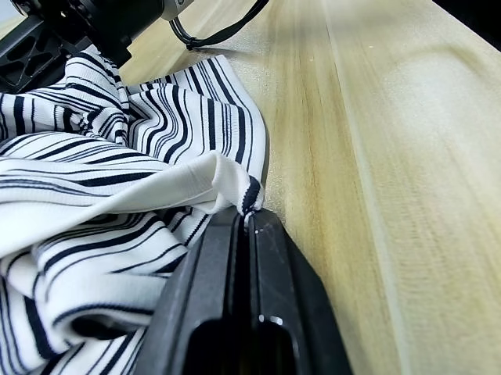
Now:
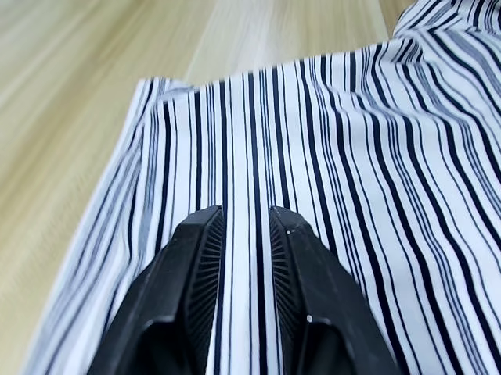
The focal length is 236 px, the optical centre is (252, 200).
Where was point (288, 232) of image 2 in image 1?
on the gripper
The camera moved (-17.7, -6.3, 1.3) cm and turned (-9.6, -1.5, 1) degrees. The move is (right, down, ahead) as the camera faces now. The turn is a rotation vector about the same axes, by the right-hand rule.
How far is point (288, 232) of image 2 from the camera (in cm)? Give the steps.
Match in image 1: it moves with the camera, so can't triangulate
Depth: about 7.2 cm
